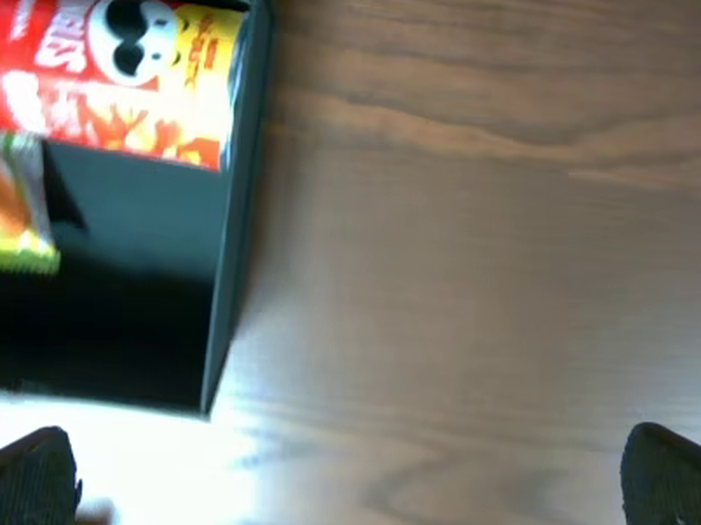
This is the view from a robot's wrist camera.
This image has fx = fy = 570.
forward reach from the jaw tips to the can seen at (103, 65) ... 15.3 centimetres
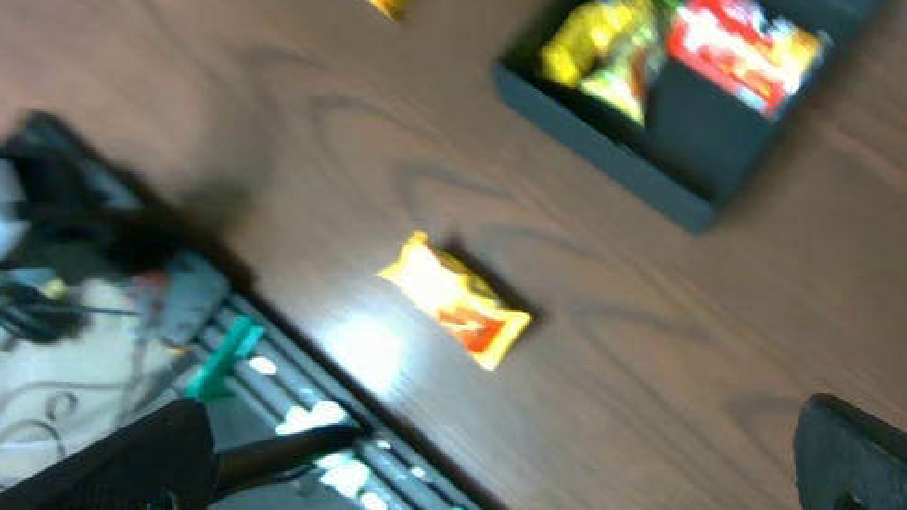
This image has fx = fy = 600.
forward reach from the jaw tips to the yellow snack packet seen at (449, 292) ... 32.9 centimetres
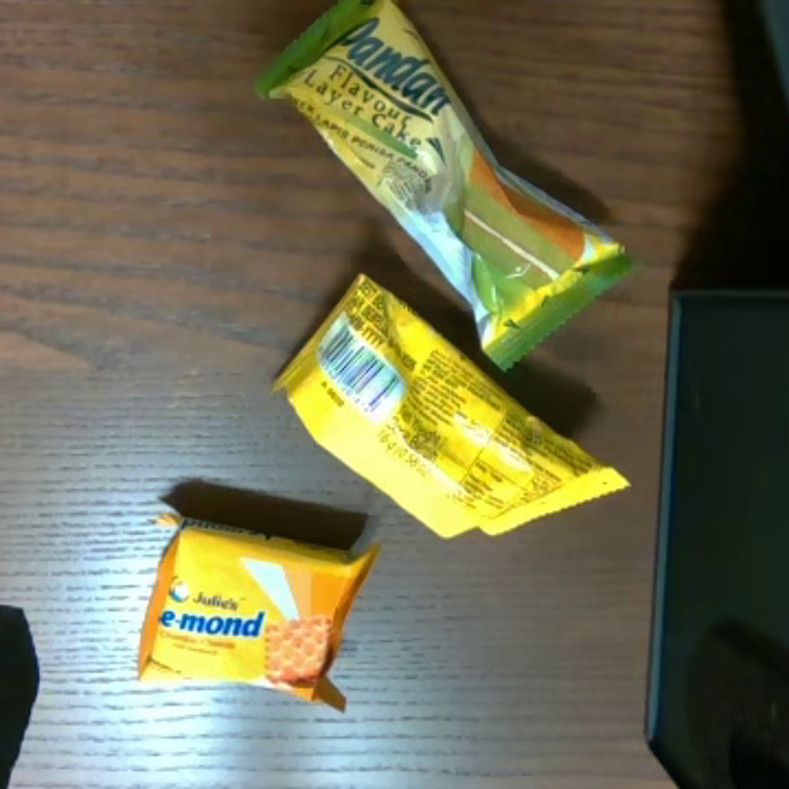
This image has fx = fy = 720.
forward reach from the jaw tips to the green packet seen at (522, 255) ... 13.7 centimetres
